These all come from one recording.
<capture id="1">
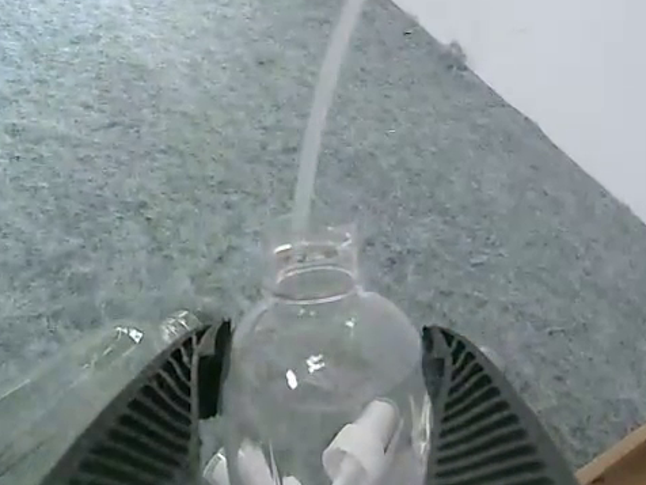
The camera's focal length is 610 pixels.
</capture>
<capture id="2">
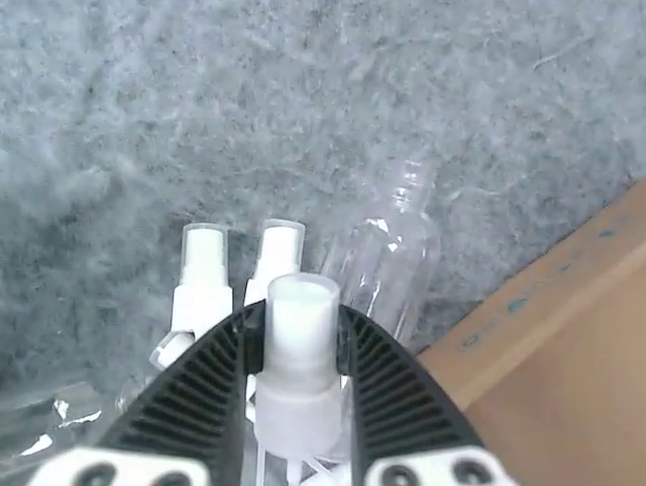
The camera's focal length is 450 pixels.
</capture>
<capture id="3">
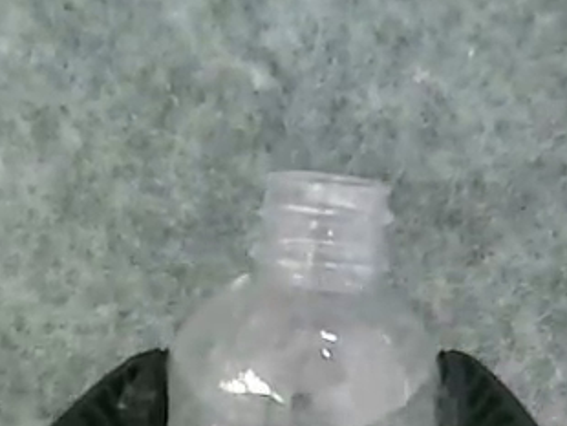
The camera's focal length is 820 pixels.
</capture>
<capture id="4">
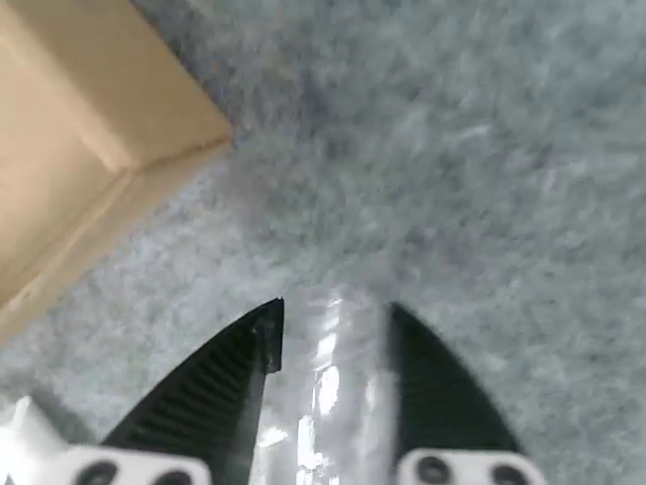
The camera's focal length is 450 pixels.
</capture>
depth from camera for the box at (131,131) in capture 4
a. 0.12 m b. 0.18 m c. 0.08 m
c
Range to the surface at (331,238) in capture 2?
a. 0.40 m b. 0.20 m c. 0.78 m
b
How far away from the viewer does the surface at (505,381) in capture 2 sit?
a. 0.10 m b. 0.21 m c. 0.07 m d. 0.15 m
b
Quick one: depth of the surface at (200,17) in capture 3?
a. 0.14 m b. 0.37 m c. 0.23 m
a
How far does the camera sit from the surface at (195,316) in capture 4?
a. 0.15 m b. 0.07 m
a
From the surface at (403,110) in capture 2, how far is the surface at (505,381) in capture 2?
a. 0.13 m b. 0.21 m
a
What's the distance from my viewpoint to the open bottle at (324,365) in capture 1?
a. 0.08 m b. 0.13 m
b
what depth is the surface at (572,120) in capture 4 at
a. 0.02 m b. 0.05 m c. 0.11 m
c
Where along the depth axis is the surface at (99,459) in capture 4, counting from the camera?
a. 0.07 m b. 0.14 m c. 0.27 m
a
